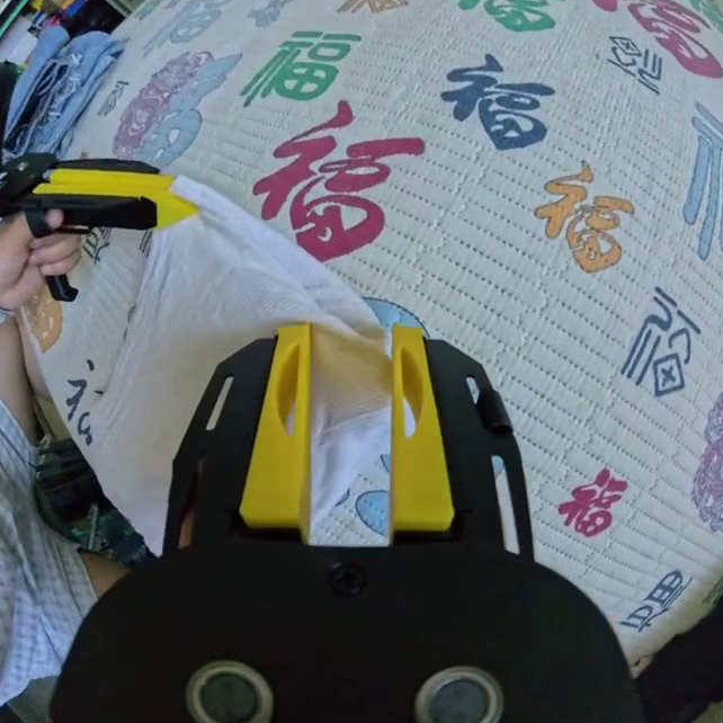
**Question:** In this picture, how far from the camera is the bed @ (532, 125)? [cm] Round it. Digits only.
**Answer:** 18

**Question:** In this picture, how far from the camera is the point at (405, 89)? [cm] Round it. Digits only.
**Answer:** 20

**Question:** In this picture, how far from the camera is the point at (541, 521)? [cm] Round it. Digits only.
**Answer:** 20

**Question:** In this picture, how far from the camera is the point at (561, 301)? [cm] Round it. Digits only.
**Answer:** 19

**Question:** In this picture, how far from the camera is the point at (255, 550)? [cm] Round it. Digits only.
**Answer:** 5

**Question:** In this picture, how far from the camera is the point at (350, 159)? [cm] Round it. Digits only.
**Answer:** 22

